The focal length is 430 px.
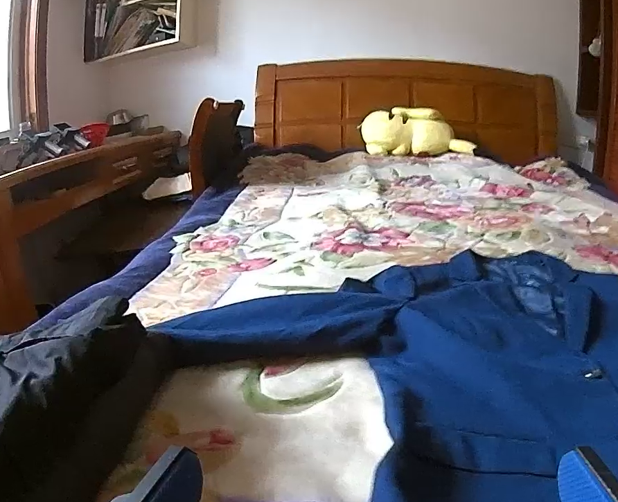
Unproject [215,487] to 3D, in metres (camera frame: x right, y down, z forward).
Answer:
(-0.078, 0.174, 0.285)

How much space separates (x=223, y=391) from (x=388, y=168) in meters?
1.260

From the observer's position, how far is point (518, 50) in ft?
5.813

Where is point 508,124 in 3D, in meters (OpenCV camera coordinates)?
(0.889, -0.626, 1.781)

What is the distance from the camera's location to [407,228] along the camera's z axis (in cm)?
91.7

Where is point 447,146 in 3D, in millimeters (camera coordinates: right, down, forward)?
(531, -433, 1619)

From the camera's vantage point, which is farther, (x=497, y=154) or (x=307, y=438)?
(x=497, y=154)

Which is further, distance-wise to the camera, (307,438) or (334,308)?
(334,308)

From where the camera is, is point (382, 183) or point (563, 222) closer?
point (563, 222)

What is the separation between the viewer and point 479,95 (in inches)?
70.37

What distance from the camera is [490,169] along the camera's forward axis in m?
1.475

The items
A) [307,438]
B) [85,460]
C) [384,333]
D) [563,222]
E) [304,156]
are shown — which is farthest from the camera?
[304,156]

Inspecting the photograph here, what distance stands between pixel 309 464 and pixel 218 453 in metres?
0.079

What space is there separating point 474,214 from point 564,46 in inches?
57.34

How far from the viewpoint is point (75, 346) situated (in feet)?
0.968

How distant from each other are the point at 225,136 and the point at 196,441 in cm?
131.1

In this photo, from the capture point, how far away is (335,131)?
1.882 meters

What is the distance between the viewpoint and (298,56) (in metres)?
1.921

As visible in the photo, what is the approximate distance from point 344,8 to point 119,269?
151.9 centimetres

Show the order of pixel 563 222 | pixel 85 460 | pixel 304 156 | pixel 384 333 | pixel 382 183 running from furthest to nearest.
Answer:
pixel 304 156 > pixel 382 183 > pixel 563 222 > pixel 384 333 > pixel 85 460

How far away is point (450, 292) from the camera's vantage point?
1.743 ft

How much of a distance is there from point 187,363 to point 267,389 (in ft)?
0.352

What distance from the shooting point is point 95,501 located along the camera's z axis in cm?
26.3
